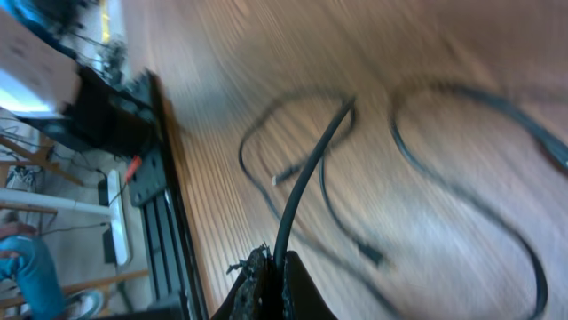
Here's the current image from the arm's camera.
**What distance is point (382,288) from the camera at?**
0.25 metres

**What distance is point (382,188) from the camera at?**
0.27 metres

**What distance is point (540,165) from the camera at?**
0.22 metres

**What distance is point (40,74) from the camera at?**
0.26 metres

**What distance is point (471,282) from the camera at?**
0.22 metres

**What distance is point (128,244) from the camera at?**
1.36 metres

